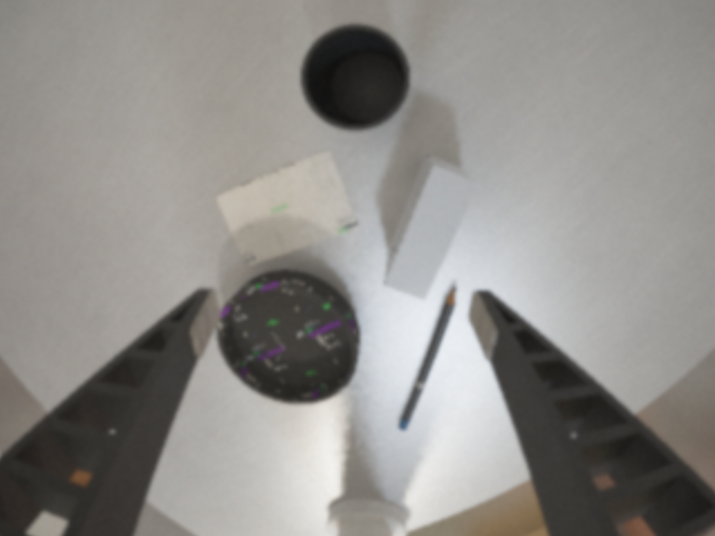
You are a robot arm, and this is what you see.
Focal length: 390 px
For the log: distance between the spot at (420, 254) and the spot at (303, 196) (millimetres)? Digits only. 90
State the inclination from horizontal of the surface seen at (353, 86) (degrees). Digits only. 0
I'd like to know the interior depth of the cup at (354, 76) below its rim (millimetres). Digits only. 64
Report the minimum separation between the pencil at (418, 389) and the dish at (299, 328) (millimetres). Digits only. 48
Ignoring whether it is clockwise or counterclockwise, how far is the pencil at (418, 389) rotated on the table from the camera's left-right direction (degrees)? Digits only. 78
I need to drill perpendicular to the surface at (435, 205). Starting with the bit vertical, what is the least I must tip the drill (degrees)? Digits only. 0
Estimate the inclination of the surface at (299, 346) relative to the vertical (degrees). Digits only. 90
